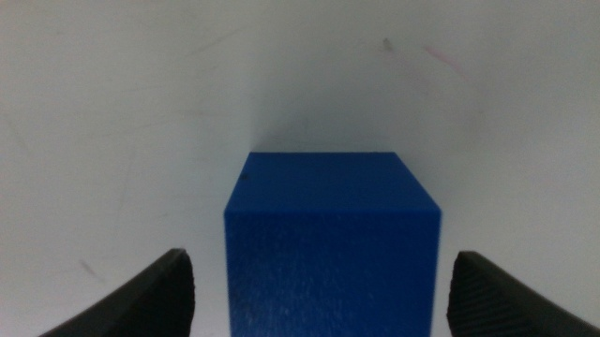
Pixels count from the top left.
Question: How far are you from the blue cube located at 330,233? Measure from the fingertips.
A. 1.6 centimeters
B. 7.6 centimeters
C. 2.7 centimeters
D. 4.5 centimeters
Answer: C. 2.7 centimeters

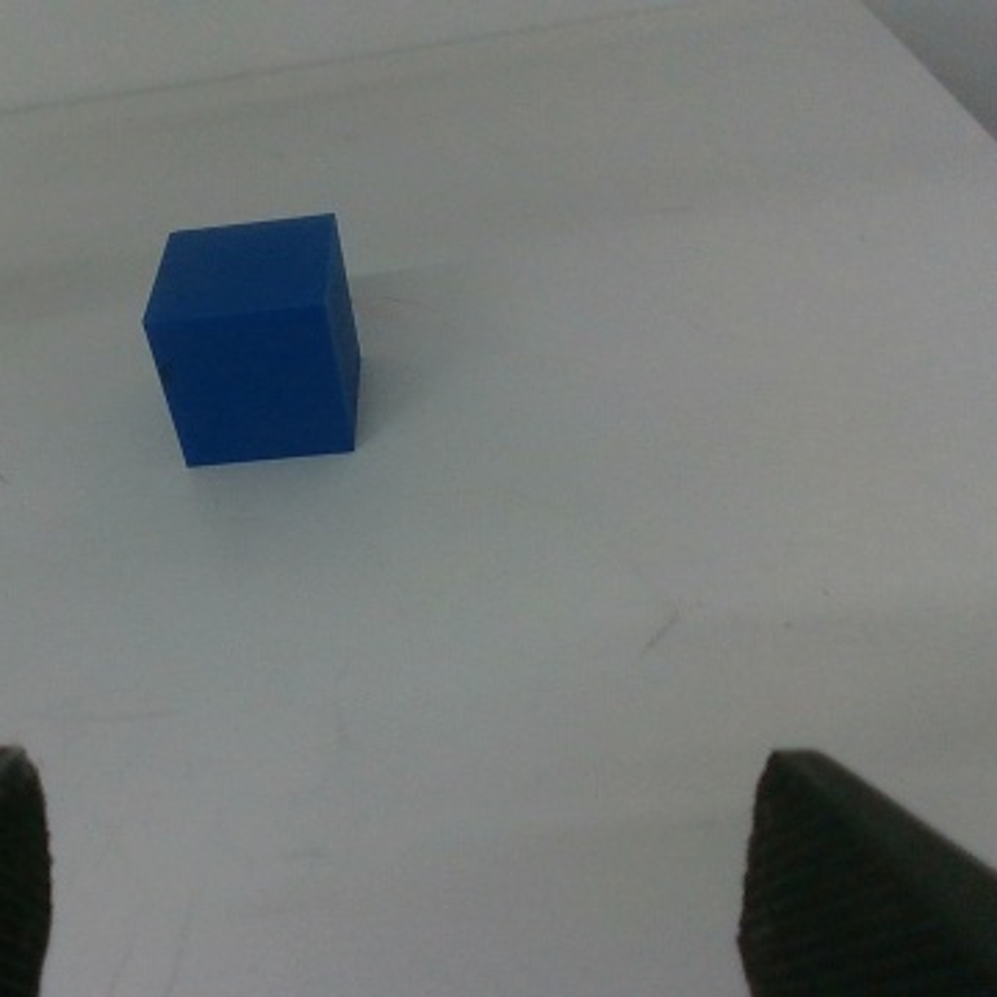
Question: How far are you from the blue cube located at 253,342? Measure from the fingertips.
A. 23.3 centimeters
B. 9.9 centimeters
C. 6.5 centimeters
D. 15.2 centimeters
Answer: A. 23.3 centimeters

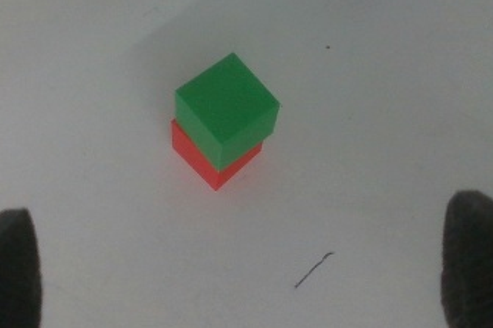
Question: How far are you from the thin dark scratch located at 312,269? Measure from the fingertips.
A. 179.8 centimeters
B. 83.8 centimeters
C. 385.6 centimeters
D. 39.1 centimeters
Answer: D. 39.1 centimeters

